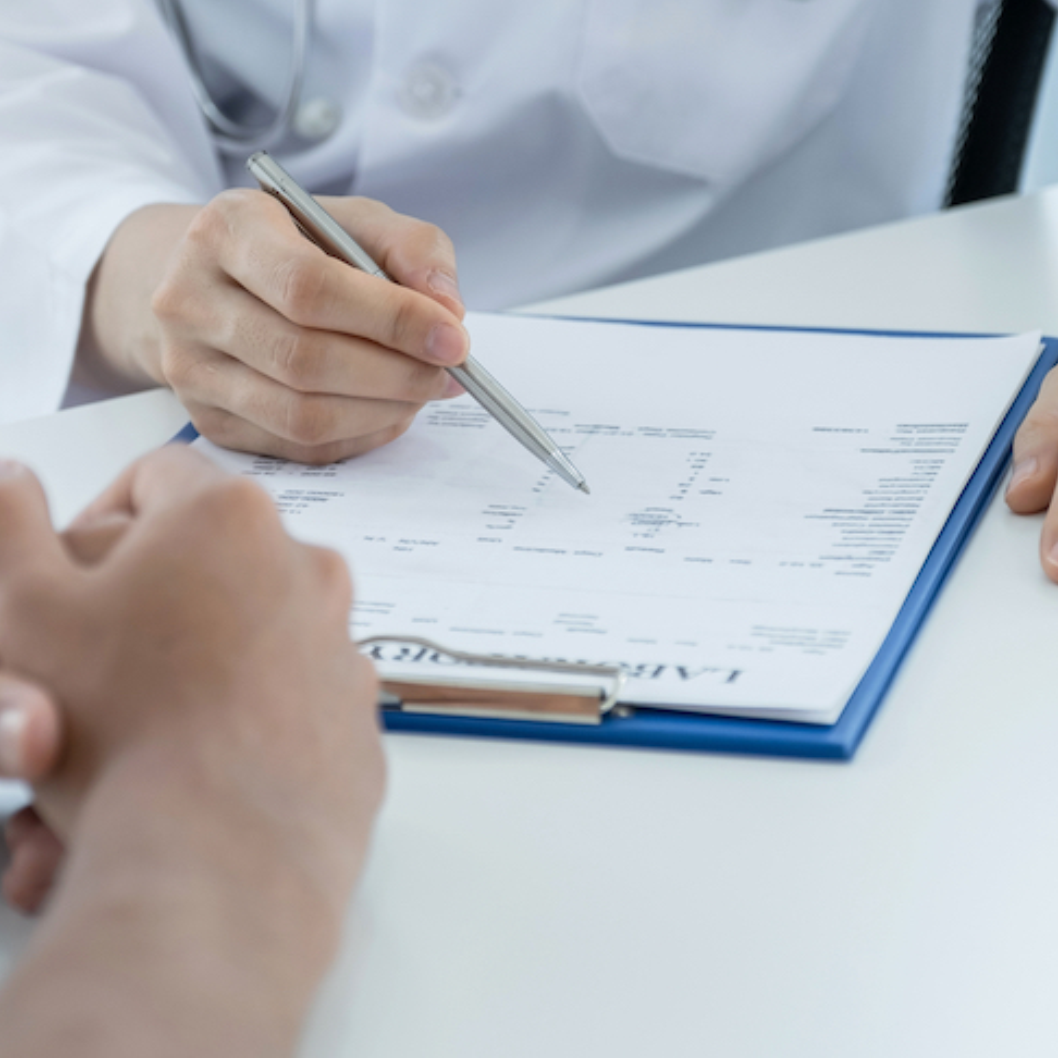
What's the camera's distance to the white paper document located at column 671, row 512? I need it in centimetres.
93.6 cm
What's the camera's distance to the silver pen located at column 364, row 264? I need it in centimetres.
102.1 cm
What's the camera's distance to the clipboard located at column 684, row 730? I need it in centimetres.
79.2 cm
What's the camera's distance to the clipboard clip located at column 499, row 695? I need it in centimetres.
80.6 cm
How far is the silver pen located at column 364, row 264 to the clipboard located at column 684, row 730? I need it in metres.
0.291 m
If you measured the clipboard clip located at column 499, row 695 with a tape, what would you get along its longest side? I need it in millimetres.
83 mm
